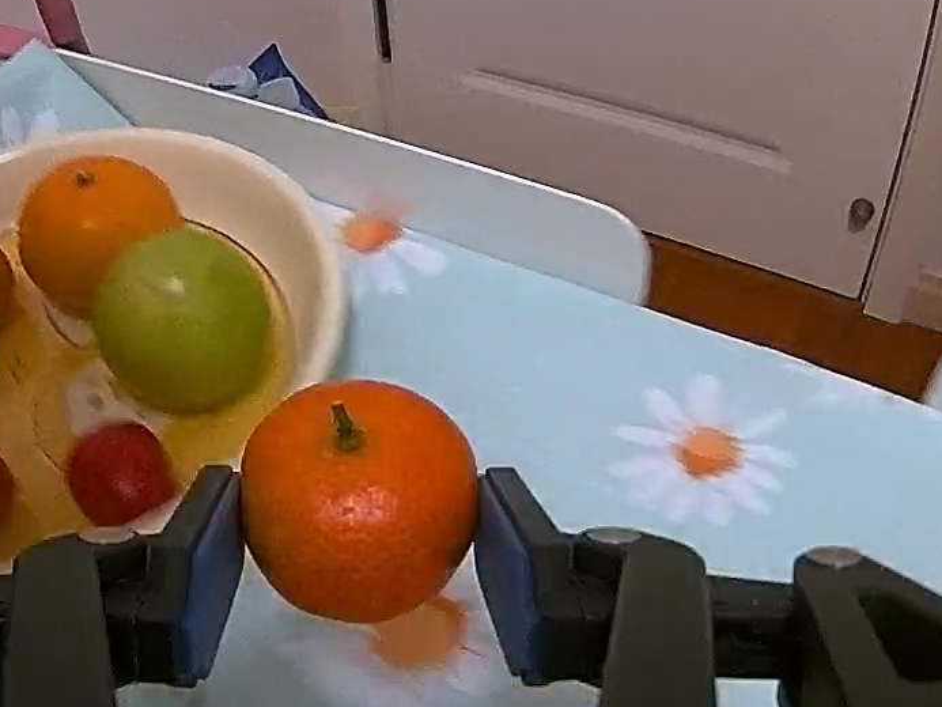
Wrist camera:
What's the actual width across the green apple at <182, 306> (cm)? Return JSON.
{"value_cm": 5}
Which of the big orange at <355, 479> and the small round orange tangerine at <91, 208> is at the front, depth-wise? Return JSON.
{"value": "big orange"}
